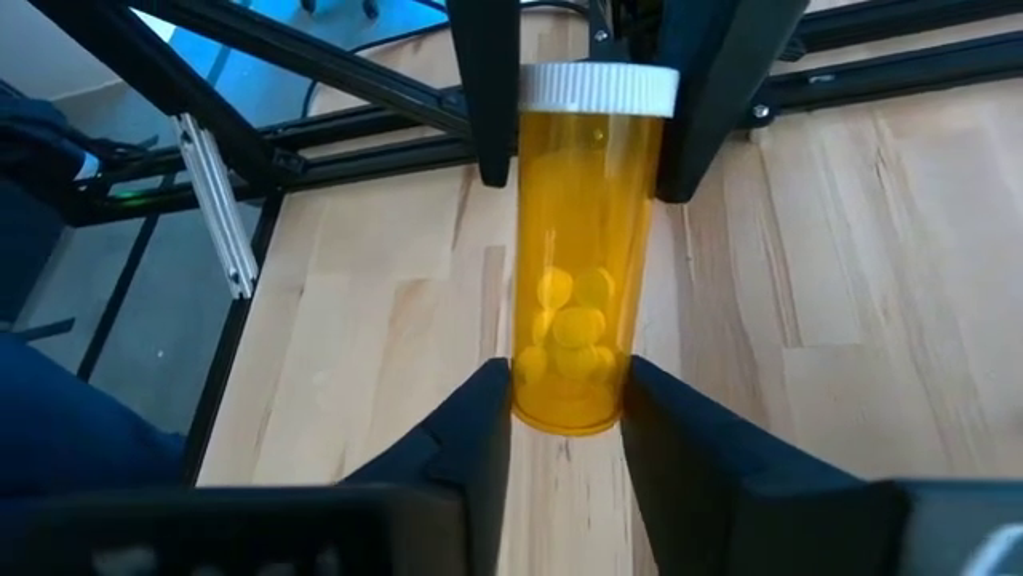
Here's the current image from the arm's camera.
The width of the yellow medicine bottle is 0.022 m.
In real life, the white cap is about 0.024 m long.
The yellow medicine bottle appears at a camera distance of 0.078 m.
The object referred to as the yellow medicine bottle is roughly 0.064 m long.
